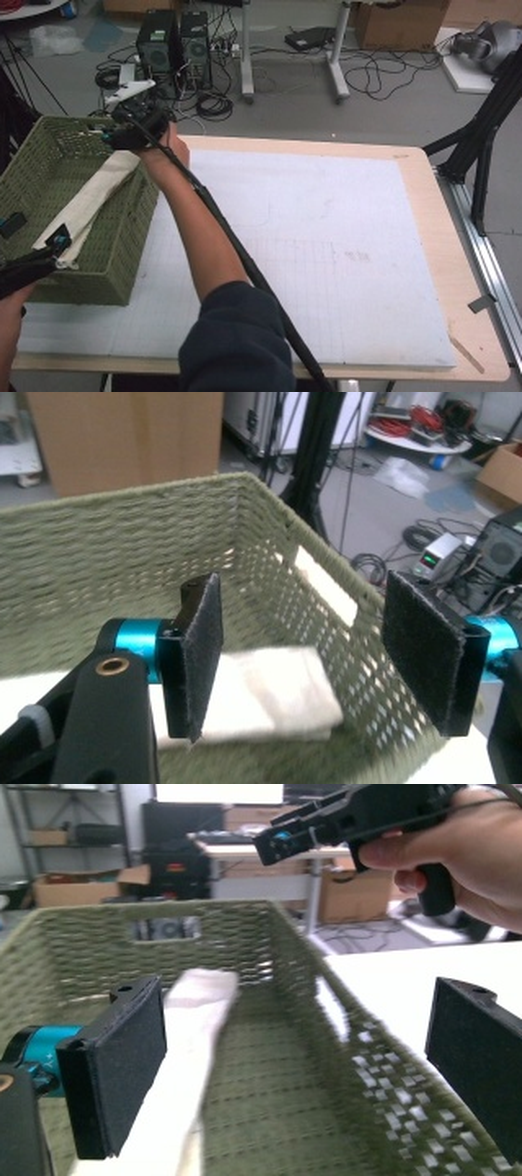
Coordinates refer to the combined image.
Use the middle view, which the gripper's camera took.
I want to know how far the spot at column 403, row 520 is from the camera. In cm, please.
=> 186 centimetres
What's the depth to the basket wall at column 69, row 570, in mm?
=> 291 millimetres
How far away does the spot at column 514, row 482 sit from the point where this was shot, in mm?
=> 1966 millimetres
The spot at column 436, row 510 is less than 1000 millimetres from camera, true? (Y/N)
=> N
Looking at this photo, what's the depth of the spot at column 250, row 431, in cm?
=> 191 centimetres
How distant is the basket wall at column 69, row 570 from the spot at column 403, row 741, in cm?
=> 28 centimetres
